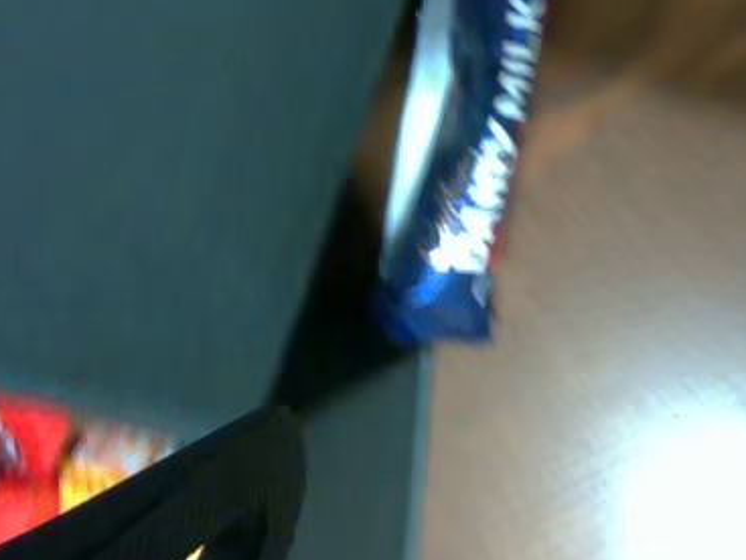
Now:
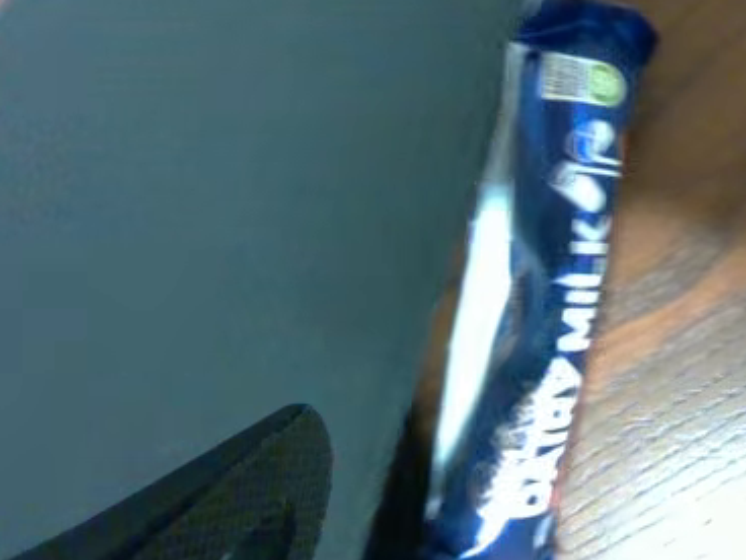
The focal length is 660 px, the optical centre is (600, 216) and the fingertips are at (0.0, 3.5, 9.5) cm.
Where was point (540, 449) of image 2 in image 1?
[479, 207]
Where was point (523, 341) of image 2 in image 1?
[465, 112]
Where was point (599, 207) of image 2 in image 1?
out of view
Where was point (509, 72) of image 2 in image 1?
out of view
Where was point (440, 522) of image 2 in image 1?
[392, 279]
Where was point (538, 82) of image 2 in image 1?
out of view
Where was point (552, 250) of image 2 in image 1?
[488, 27]
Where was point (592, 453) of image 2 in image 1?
[528, 230]
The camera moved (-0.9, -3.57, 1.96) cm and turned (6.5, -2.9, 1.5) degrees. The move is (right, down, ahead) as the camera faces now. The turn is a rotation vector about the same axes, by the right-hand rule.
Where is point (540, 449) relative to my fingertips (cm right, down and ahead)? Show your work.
In image 1: (479, 207)
Lens distortion: small
With the camera's turn undone = (479, 207) rotated by (-6.5, 2.9, -1.5) degrees = (514, 285)
Disparity in y = 285 − 449 = -164 px
Pixels from centre = 285 − 216 = 69 px
Depth = (focal length × move down − pixels from centre × move ahead) / disparity = (660 × (-3.57) − 69 × 1.96) / (-164) = (-2356.2 − 135.24) / (-164) = -2491.44 / (-164) = 15.2 cm
Right of the camera = (x − centre x) × depth / focal length = (540 − 600) × 15.2 / 660 = -1.4 cm
Down from the camera = (y − centre y) × depth / focal length = (449 − 216) × 15.2 / 660 = 5.4 cm
From the fingertips = (right, down, depth) − fingertips = (-1.4, 5.4, 15.2) − (0.0, 3.5, 9.5) = (-1.4, 1.9, 5.7) cm
If I closed now, would that point be between the fingertips? no
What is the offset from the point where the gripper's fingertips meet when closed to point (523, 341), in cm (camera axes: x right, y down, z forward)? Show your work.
In image 1: (465, 112)
Lens distortion: small
With the camera's turn undone = (465, 112) rotated by (-6.5, 2.9, -1.5) degrees = (499, 191)
Disparity in y = 191 − 341 = -150 px
Pixels from centre = 191 − 216 = -25 px
Depth = (focal length × move down − pixels from centre × move ahead) / disparity = (660 × (-3.57) − (-25) × 1.96) / (-150) = (-2356.2 − (-49)) / (-150) = -2307.2 / (-150) = 15.4 cm
Right of the camera = (x − centre x) × depth / focal length = (523 − 600) × 15.4 / 660 = -1.8 cm
Down from the camera = (y − centre y) × depth / focal length = (341 − 216) × 15.4 / 660 = 2.9 cm
From the fingertips = (right, down, depth) − fingertips = (-1.8, 2.9, 15.4) − (0.0, 3.5, 9.5) = (-1.8, -0.6, 5.9) cm
If I closed now, would that point be between the fingertips? no
